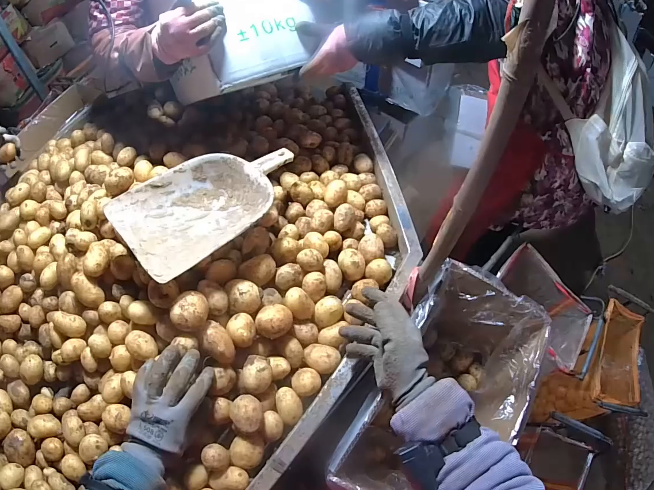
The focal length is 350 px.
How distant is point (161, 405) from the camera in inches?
14.47

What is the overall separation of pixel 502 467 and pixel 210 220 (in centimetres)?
55.4

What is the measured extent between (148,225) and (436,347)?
644mm

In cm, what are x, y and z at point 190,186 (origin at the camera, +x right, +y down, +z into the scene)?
(-22.8, -10.1, 56.1)

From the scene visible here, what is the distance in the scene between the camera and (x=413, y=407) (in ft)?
1.25

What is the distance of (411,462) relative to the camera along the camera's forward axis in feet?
1.12

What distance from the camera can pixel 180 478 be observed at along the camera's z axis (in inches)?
16.56

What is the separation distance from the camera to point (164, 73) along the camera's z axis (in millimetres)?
534

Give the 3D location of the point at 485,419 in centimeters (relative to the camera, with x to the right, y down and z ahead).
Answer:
(29.2, 29.9, 52.7)

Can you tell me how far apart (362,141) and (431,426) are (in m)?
0.61

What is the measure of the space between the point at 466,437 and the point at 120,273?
55.0 centimetres

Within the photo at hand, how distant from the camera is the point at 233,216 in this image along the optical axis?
22.34 inches

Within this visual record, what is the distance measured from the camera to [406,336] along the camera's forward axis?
0.42 m

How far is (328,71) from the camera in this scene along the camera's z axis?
1.964 feet

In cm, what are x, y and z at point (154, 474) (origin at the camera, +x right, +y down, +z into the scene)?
(-20.0, 27.8, 32.1)

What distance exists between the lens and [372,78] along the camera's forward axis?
1.38 metres
